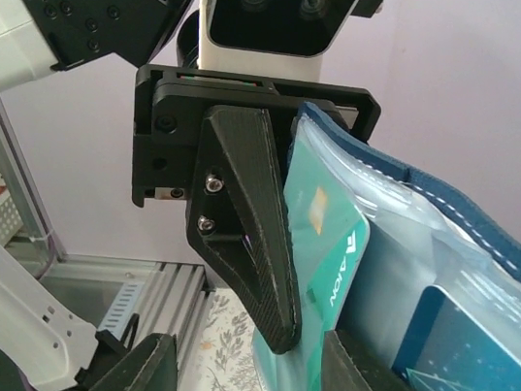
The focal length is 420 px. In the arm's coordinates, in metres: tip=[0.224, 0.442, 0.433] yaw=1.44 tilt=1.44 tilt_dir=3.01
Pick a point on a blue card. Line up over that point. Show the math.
Blue card: at (492, 368)
Going straight down, the gripper lands: below the image
Gap right in the image: about 0.036 m
Gap up in the image: about -0.025 m, ignoring height (the point only appears above the landing spot because of the viewpoint)
Image right, in the arm's axes = (cos(yaw), sin(yaw)) = (cos(1.44), sin(1.44)) = (0.130, 0.991)
Image up, in the arm's axes = (-sin(yaw), cos(yaw)) = (-0.991, 0.130)
Move = gap right * image right + gap up * image up = 0.036 * (0.130, 0.991) + (-0.025) * (-0.991, 0.130) = (0.029, 0.032) m
Target = tip + move = (0.224, 0.442) + (0.029, 0.032) = (0.253, 0.474) m
Length of the move = sqrt(0.029^2 + 0.032^2) = 0.043 m
Lined up before moving (within 0.02 m)? 0.043 >= 0.02, so no
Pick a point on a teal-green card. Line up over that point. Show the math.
Teal-green card: at (327, 250)
Going straight down, the gripper lands: below the image
Gap right in the image: about 0.019 m
Gap up in the image: about 0.020 m
Image right, in the arm's axes = (cos(yaw), sin(yaw)) = (cos(1.44), sin(1.44)) = (0.130, 0.991)
Image up, in the arm's axes = (-sin(yaw), cos(yaw)) = (-0.991, 0.130)
Move = gap right * image right + gap up * image up = 0.019 * (0.130, 0.991) + 0.020 * (-0.991, 0.130) = (-0.017, 0.021) m
Target = tip + move = (0.224, 0.442) + (-0.017, 0.021) = (0.207, 0.463) m
Length of the move = sqrt((-0.017)^2 + 0.021^2) = 0.027 m
Lined up before moving (within 0.02 m)? 0.027 >= 0.02, so no
